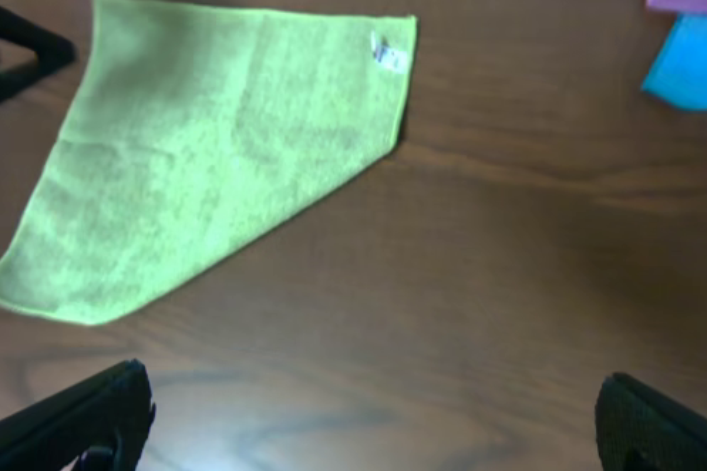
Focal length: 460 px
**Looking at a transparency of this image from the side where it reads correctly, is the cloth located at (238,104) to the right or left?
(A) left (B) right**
A

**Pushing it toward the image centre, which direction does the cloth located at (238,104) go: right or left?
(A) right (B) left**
A

